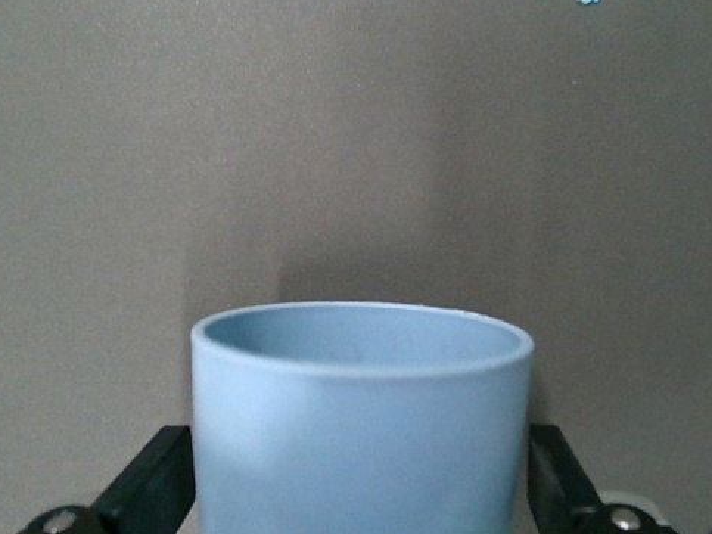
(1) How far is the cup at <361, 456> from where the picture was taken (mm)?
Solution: The camera is 112 mm from the cup at <361, 456>.
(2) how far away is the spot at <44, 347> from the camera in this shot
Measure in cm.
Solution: Close to 18.2 cm.
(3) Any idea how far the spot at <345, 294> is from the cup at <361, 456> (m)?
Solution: approx 0.072 m
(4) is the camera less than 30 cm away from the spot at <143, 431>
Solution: Yep.
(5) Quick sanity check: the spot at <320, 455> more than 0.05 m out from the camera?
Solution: Yep.
